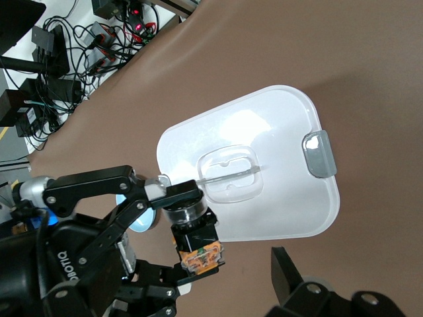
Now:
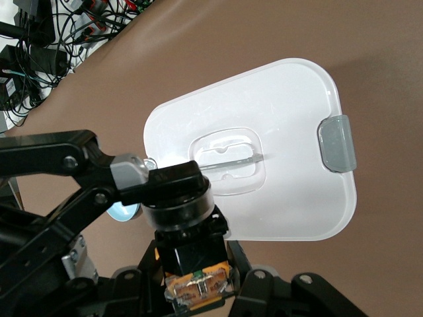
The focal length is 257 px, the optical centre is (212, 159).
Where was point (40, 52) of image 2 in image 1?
[57, 83]
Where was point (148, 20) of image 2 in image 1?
[153, 51]
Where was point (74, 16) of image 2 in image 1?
[87, 51]
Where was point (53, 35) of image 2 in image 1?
[67, 66]
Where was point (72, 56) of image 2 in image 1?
[86, 84]
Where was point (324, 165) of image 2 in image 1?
[310, 172]
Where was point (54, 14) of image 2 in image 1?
[68, 48]
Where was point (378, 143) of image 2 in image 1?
[361, 148]
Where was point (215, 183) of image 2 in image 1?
[221, 193]
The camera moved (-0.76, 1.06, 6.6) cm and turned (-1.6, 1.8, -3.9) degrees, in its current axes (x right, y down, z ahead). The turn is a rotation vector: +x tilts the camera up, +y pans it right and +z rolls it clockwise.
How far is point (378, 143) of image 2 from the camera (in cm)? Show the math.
In image 1: (361, 148)
Lens distortion: small
Corrected for the turn = (361, 148) rotated by (1.6, -1.8, 3.9) degrees = (351, 151)
Shift in x = 351 - 378 = -27 px
Pixels from centre = 351 - 212 = 139 px
Depth = (focal length * move right - pixels from centre * move ahead) / shift = (257 * (-0.76) - 139 * 6.6) / (-27) = (-195.32 - 917.4) / (-27) = -1112.72 / (-27) = 41.2 cm
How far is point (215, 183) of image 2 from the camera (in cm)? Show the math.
In image 1: (221, 193)
Lens distortion: small
Corrected for the turn = (221, 193) rotated by (1.6, -1.8, 3.9) degrees = (211, 186)
Shift in x = 211 - 215 = -4 px, too small to triangulate
Depth ~ 40.5 cm
